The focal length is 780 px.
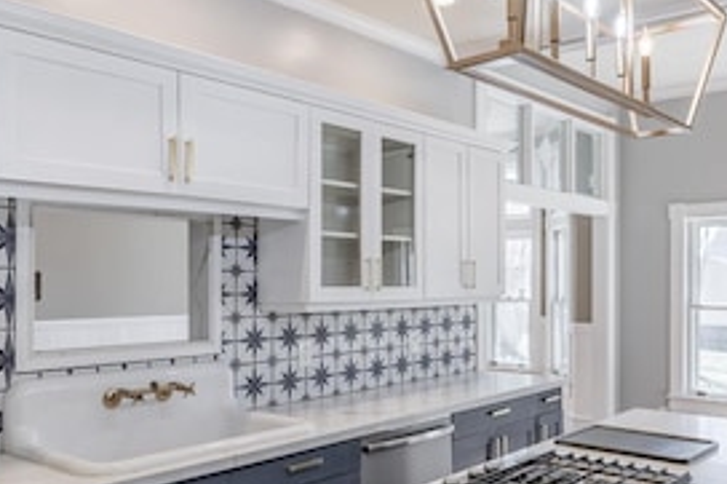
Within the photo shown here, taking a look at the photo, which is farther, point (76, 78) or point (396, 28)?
point (396, 28)

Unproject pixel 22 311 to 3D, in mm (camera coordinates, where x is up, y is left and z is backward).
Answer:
(-232, 1086, -2610)

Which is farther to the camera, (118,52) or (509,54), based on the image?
(118,52)

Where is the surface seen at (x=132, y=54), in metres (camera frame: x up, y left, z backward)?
(0.59, 0.72, -2.59)

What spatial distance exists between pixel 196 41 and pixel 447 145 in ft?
4.25

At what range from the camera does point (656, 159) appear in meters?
5.74

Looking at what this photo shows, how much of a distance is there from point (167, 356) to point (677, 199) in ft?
13.5

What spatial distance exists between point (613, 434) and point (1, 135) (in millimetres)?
2031

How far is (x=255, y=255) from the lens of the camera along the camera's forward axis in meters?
3.32

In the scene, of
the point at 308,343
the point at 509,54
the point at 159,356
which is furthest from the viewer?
the point at 308,343

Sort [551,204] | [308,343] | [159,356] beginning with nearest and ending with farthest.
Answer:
1. [159,356]
2. [308,343]
3. [551,204]

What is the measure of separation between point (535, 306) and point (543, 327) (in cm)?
17

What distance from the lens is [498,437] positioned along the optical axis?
3.67 meters

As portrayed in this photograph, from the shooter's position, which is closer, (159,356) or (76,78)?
(76,78)

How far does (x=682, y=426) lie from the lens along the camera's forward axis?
2562 millimetres

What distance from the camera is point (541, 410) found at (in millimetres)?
3991

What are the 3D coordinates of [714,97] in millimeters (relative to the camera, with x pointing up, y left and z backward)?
(1031, -2539, -5450)

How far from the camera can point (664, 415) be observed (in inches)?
109

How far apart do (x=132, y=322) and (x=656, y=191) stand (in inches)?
166

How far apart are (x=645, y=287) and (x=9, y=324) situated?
4.57 meters

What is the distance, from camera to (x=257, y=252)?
10.9 feet

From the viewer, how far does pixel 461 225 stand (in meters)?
3.90

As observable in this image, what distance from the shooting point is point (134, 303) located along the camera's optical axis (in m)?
2.94
